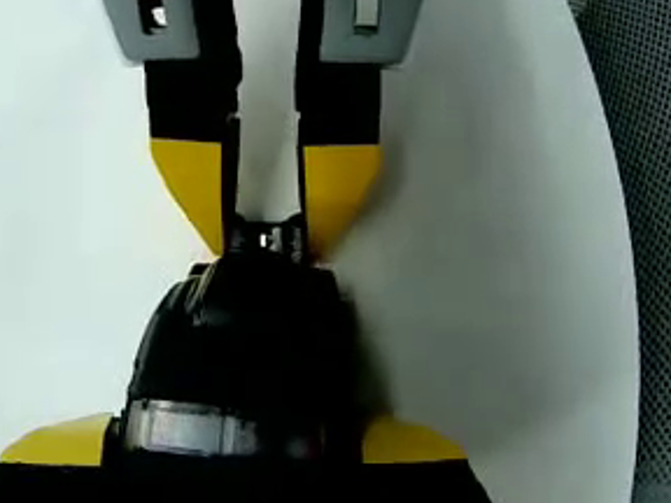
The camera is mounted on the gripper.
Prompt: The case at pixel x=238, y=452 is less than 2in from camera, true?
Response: no

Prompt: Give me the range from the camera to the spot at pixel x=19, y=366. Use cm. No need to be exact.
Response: 16cm

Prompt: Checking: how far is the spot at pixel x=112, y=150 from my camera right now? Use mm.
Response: 174mm

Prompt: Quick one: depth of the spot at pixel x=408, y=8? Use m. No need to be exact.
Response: 0.11m

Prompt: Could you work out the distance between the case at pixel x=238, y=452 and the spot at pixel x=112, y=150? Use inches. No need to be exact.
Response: 6in

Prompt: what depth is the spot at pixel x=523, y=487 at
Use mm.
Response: 159mm

